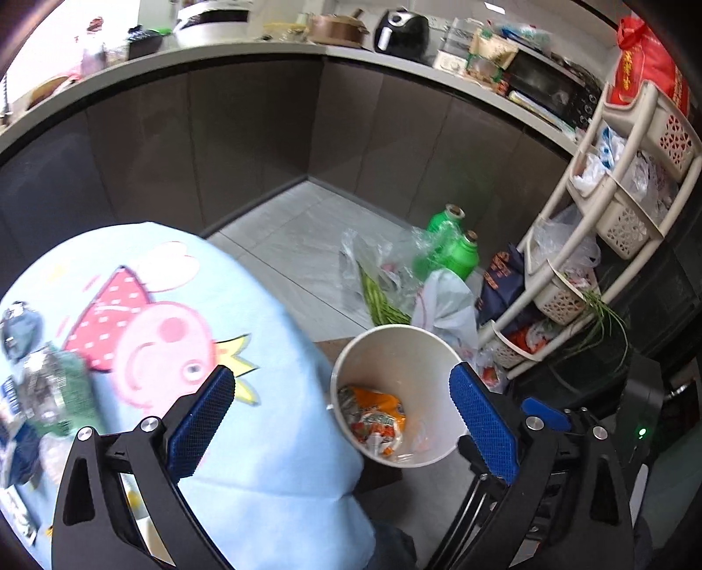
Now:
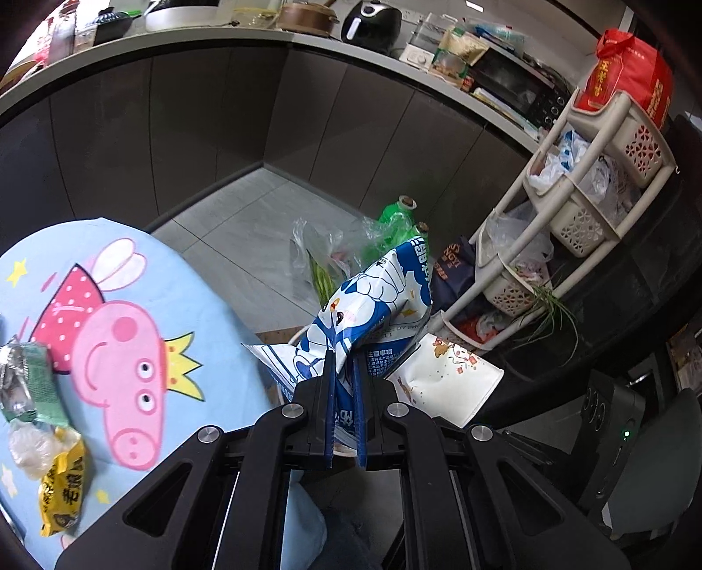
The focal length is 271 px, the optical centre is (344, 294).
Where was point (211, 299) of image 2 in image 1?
[268, 301]
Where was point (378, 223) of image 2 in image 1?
[428, 233]
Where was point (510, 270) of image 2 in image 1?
[560, 276]
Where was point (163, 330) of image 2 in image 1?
[215, 332]
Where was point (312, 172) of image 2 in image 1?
[357, 184]
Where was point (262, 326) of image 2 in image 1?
[312, 336]
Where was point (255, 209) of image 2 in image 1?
[302, 221]
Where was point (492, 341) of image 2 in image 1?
[542, 351]
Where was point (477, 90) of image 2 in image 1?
[512, 93]
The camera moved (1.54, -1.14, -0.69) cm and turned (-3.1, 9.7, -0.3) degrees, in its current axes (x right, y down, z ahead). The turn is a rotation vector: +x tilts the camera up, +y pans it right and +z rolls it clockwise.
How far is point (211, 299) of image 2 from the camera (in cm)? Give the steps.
In image 1: (268, 301)
Lens distortion: too large to triangulate
Estimated depth ≈ 24.1 cm
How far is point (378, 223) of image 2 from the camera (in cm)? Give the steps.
In image 1: (428, 233)
Lens distortion: small
With the camera's turn undone = (428, 233) rotated by (3.1, -9.7, 0.3) degrees = (381, 220)
Shift in x = 381 - 378 = 3 px, too small to triangulate
Estimated depth ≈ 87.4 cm
